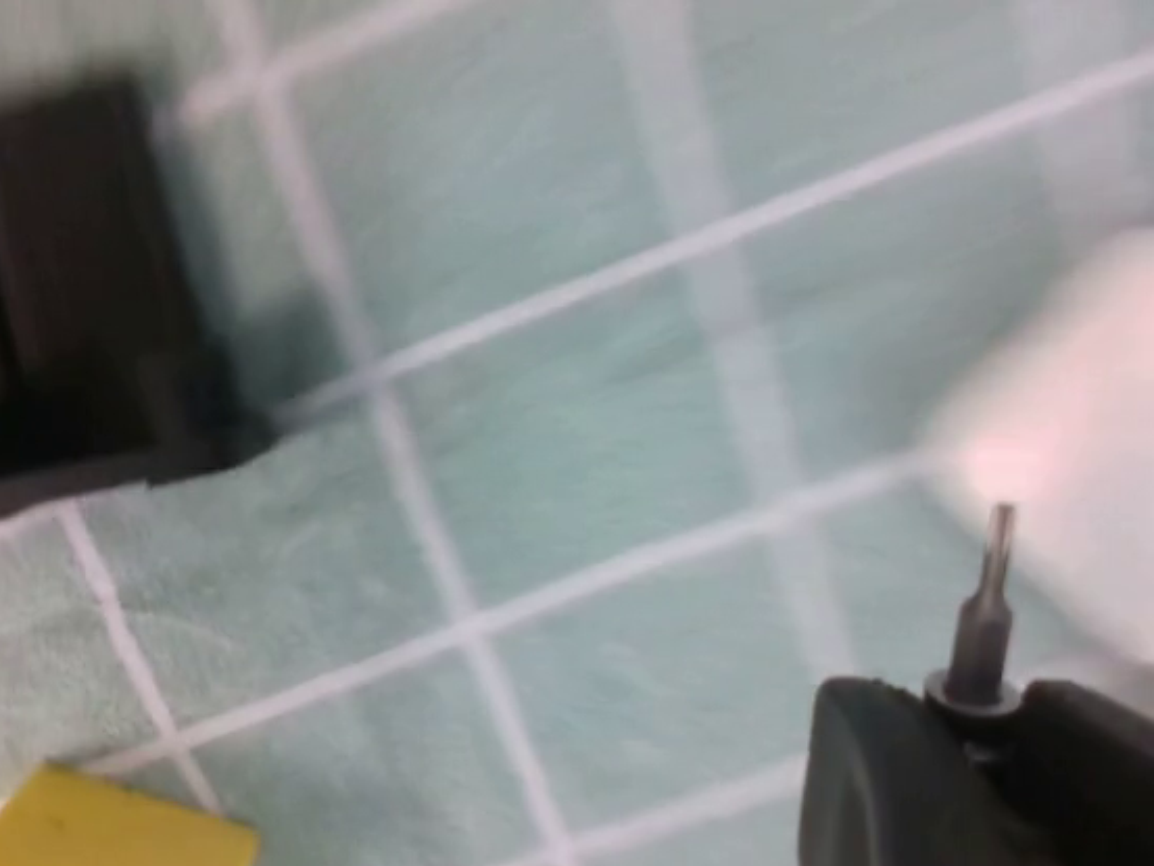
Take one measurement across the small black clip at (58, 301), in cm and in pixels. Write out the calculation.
Actual size ≈ 5.1 cm
Endpoints: (12, 92), (100, 489)
Size in pixels = √((100 − 12)² + (489 − 92)²) = 407 px
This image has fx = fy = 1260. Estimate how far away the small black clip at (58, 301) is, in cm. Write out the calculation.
Depth = focal length × actual size / size in pixels = 1260 × 5.1 / 407 = 15.8 cm
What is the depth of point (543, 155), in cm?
16.8
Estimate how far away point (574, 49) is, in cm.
16.3
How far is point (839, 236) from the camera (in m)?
0.169
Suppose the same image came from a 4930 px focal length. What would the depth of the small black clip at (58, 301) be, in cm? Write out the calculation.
Depth = focal length × actual size / size in pixels = 4930 × 5.1 / 407 = 61.8 cm
